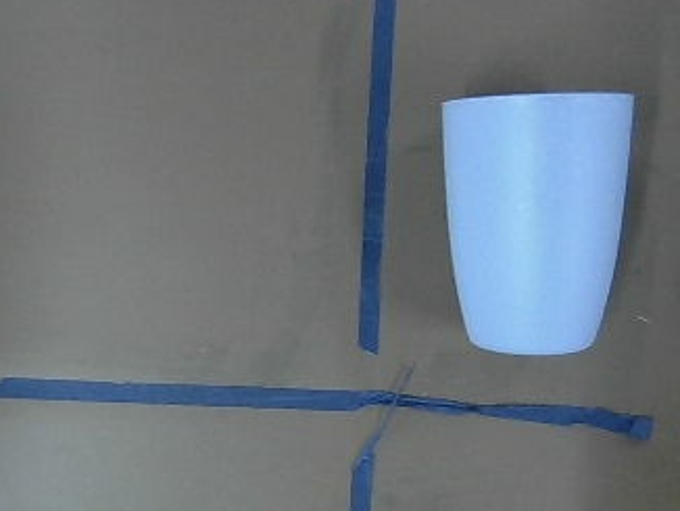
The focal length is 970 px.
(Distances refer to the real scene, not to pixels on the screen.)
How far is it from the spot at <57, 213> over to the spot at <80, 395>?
87 millimetres
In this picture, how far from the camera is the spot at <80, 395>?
451 millimetres
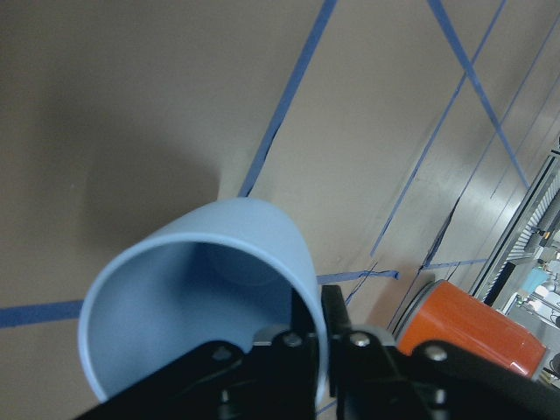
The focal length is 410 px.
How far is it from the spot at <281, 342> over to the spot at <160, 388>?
32 millimetres
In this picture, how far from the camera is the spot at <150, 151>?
180 millimetres
